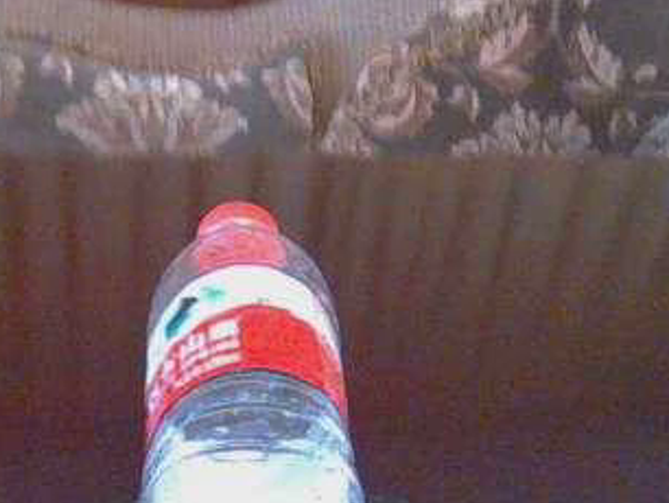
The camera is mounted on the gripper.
The point at [84, 311] has a depth from the camera of 0.36 m.
The straight-line distance between the point at [62, 55] and the point at [619, 18] is 0.92 m.
The point at [576, 12] is at a depth of 1.52 m.
The range from the camera to the point at [77, 263] is 0.39 m.
The image puts the point at [619, 18] at a depth of 1.54 m.
